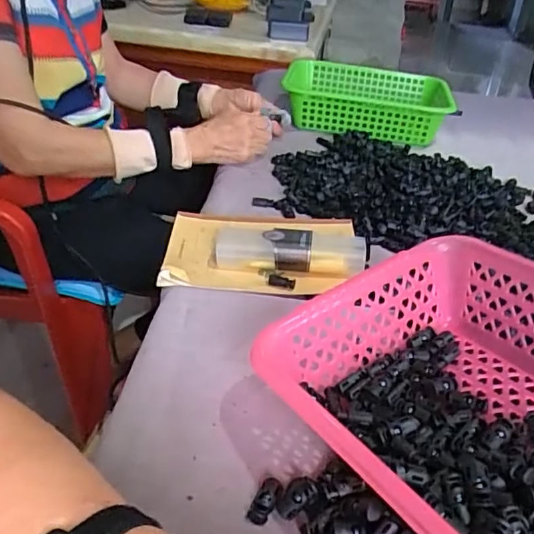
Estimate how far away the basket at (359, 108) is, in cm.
100.0
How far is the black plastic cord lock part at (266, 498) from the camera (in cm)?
33.6
